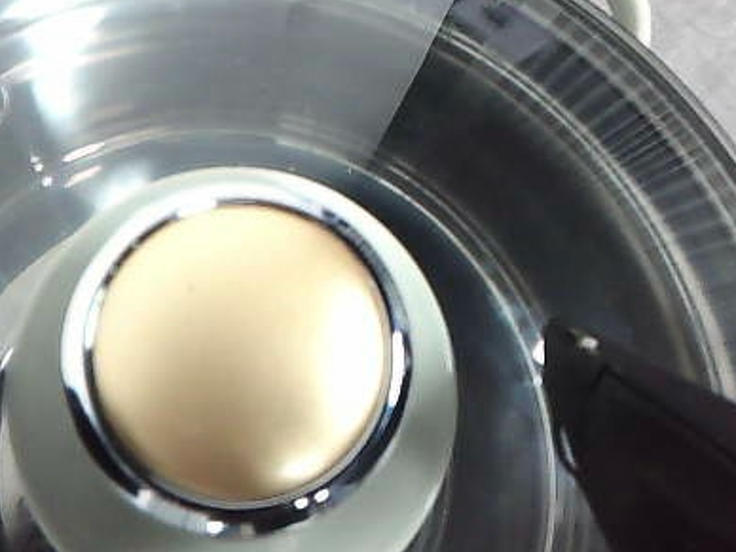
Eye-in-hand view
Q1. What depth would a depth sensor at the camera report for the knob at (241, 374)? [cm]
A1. 11.3 centimetres

